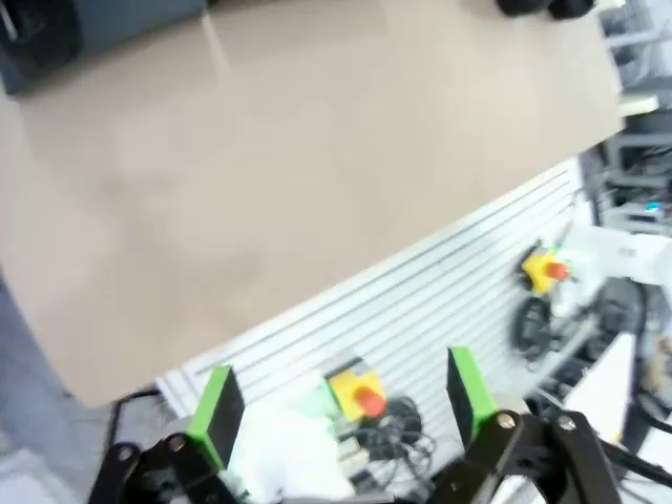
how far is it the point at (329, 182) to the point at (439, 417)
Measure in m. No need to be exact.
That's roughly 0.61m.

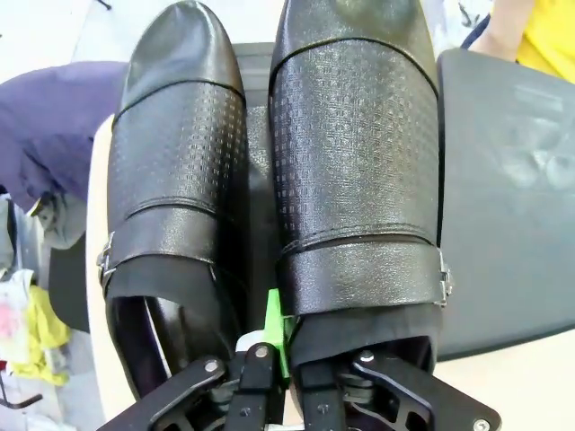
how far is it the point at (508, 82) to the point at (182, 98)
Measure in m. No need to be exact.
That's roughly 0.24m.

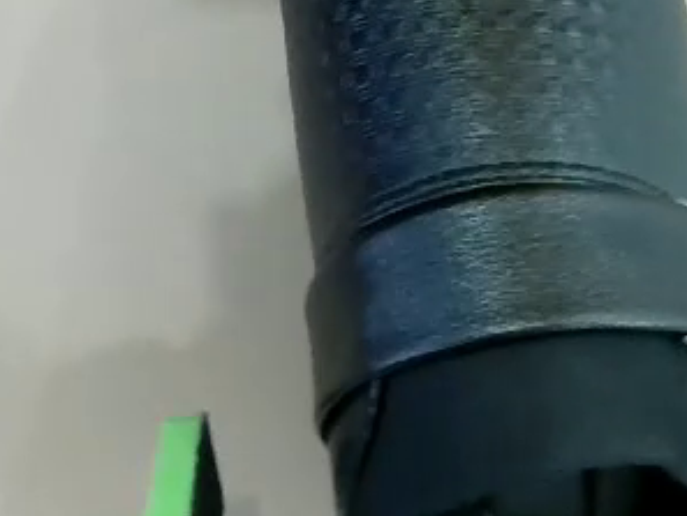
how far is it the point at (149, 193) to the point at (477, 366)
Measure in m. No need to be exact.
That's roughly 0.10m.

